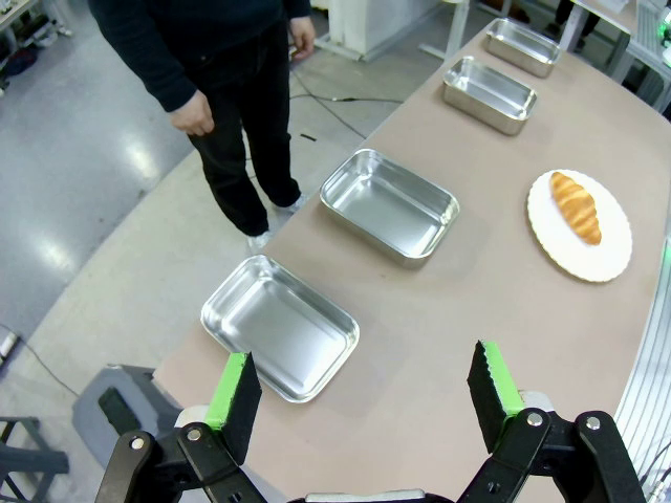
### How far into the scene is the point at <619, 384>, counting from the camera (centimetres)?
~45.6cm

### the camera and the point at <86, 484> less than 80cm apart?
no

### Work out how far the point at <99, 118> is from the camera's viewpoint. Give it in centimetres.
~203.8cm

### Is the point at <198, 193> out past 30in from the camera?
yes

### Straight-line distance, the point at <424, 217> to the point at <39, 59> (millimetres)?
~4169mm

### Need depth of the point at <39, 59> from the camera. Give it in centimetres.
~258.8cm

